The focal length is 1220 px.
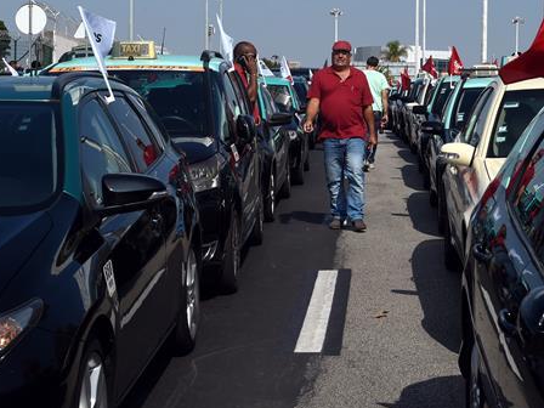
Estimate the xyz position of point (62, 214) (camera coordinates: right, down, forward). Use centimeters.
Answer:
(-80, 4, 475)

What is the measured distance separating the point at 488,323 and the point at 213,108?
563 cm

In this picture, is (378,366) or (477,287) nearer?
(477,287)

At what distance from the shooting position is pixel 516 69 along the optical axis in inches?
256

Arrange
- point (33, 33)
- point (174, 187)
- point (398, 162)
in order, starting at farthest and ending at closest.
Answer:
point (398, 162)
point (33, 33)
point (174, 187)

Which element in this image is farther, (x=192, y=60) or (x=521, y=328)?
(x=192, y=60)

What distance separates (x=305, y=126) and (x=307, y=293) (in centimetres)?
346

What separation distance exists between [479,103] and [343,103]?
188 cm

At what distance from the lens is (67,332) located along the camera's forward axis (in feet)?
13.6

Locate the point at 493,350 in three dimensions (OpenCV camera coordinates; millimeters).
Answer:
(708, 468, 3884)

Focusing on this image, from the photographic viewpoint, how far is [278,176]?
46.4 ft

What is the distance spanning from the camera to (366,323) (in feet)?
25.5

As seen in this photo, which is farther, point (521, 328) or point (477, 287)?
point (477, 287)

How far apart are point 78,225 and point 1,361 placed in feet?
3.16

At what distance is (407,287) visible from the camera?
29.8 ft

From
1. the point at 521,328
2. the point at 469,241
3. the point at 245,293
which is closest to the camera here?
the point at 521,328

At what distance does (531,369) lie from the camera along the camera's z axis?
317 centimetres

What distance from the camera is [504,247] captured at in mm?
4143

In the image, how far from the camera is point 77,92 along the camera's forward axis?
5.82 metres

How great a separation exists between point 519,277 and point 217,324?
4198mm

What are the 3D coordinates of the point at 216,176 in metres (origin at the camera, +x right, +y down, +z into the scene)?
(-0.37, -0.18, 8.26)

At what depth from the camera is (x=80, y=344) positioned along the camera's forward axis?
4.22 metres

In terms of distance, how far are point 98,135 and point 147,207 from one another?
540mm
